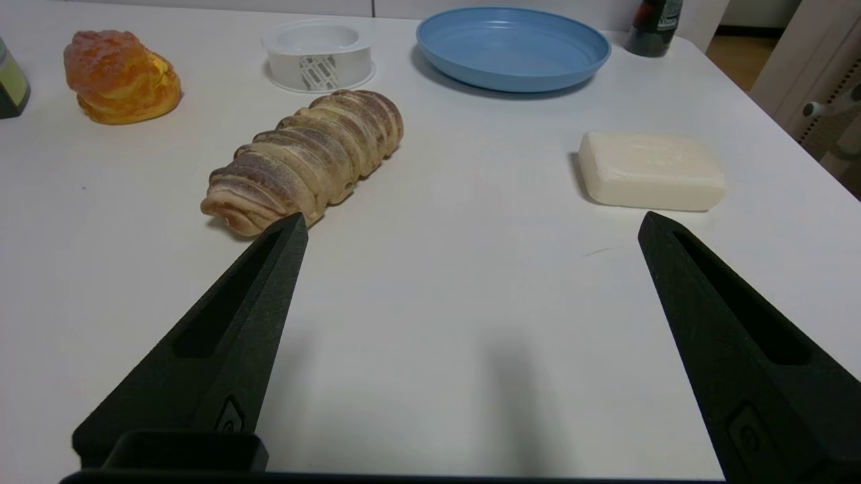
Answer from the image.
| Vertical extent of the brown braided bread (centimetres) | 4 |
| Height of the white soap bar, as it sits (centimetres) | 3 |
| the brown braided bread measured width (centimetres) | 6 |
